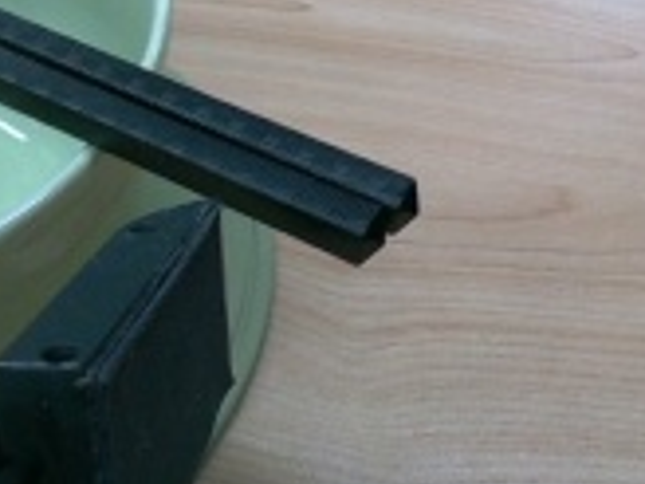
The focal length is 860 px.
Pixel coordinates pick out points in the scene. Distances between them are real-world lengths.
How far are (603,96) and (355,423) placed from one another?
0.396 ft

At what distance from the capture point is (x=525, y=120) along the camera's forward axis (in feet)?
0.728

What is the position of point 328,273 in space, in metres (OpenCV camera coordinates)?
(0.002, 0.007, 0.189)

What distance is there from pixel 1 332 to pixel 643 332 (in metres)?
0.134

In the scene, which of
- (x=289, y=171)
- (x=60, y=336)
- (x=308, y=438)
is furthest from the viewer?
(x=308, y=438)

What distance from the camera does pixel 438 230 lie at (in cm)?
19.8

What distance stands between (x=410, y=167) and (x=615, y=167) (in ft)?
0.177

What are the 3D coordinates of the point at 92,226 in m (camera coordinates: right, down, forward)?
(-0.027, -0.002, 0.106)

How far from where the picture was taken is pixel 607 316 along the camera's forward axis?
18.6 cm

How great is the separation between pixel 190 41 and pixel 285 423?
0.113m

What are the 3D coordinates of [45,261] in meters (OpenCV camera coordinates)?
(-0.035, 0.002, 0.115)

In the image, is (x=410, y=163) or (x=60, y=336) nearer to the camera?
(x=60, y=336)

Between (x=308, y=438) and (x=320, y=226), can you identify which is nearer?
(x=320, y=226)

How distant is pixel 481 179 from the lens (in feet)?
0.684

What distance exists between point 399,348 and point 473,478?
1.21 inches

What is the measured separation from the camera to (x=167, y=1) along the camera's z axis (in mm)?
132

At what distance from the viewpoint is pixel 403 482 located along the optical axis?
6.37 inches

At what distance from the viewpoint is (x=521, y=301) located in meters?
0.188

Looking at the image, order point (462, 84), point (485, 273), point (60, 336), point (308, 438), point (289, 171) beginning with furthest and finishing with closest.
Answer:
point (462, 84) > point (485, 273) > point (308, 438) > point (289, 171) > point (60, 336)

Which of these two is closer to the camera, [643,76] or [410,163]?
[410,163]

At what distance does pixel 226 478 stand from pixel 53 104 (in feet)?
0.278

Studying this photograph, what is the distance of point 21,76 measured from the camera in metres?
0.104

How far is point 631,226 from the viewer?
202 mm
